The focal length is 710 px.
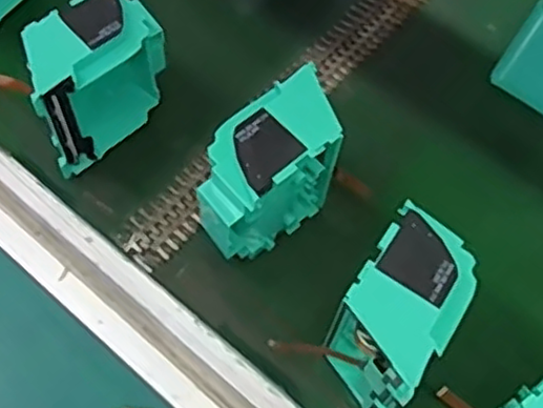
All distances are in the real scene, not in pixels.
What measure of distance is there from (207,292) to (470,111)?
191 mm

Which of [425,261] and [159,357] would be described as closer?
[425,261]

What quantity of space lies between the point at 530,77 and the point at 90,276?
9.94 inches

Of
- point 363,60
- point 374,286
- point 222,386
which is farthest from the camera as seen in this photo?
point 363,60

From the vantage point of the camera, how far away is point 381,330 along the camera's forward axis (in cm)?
27.3

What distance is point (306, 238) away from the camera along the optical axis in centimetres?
36.8

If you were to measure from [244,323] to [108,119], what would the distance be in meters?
0.138

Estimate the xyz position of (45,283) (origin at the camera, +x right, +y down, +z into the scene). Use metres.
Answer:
(-0.112, 0.039, 0.350)

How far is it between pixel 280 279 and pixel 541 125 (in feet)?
0.590

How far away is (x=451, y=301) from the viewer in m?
0.280

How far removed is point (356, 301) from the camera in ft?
0.909

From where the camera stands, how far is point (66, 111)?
354mm

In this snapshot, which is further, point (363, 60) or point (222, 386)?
point (363, 60)

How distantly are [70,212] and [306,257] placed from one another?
12.5 centimetres

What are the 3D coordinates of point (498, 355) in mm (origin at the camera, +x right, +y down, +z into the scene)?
(110, 73, 349)

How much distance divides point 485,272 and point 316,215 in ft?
0.299

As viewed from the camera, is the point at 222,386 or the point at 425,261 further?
the point at 222,386

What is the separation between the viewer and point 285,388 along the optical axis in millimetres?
332

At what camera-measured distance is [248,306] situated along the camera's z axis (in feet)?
1.134

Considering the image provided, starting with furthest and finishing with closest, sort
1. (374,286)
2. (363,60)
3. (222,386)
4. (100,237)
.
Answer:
(363,60), (100,237), (222,386), (374,286)

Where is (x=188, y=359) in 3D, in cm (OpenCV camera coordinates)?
(-3.9, 7.2, 33.4)

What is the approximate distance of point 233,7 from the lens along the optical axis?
44.0cm

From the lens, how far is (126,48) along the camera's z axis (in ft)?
1.110
